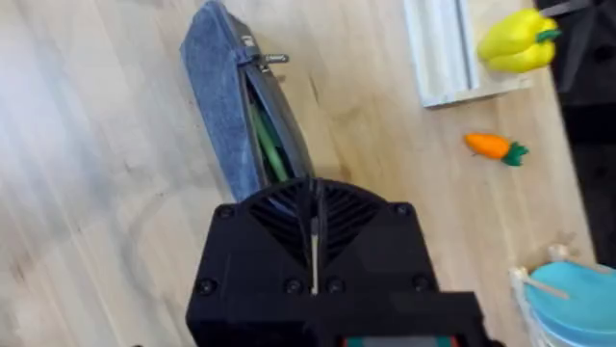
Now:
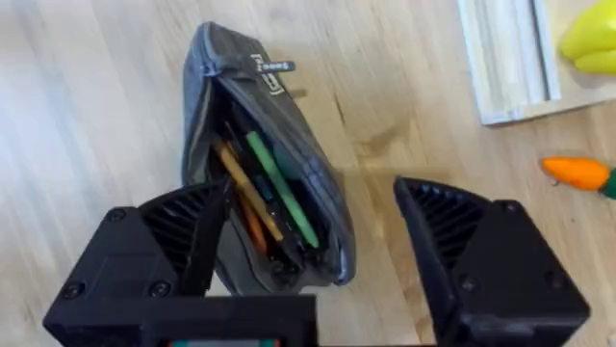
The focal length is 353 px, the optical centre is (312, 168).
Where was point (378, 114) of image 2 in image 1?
[344, 95]
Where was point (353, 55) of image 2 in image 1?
[325, 44]
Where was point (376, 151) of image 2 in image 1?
[344, 126]
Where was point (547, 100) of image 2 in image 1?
[469, 88]
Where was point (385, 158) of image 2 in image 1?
[350, 131]
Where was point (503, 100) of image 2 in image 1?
[438, 88]
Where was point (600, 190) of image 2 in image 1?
[503, 160]
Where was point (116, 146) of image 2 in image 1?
[109, 113]
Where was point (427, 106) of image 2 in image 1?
[382, 90]
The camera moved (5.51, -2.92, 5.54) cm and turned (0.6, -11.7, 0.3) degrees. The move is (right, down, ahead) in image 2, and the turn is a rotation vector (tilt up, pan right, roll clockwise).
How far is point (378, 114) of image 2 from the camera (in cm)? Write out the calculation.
In image 1: (344, 95)
Lens distortion: small
Corrected for the turn = (344, 95) rotated by (-0.6, 11.7, -0.3) degrees = (419, 96)
Parallax in x = 419 - 378 = 41 px
Pixels from centre = 419 - 312 = 107 px
Depth = (focal length · move right - pixels from centre · move ahead) / parallax = (353 · 5.51 - 107 · 5.54) / 41 = (1945.03 - 592.78) / 41 = 1352.25 / 41 = 33.0 cm
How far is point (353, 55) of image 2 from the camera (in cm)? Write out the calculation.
In image 1: (325, 44)
Lens distortion: small
Corrected for the turn = (325, 44) rotated by (-0.6, 11.7, -0.3) degrees = (398, 44)
Parallax in x = 398 - 353 = 45 px
Pixels from centre = 398 - 312 = 86 px
Depth = (focal length · move right - pixels from centre · move ahead) / parallax = (353 · 5.51 - 86 · 5.54) / 45 = (1945.03 - 476.44) / 45 = 1468.59 / 45 = 32.6 cm
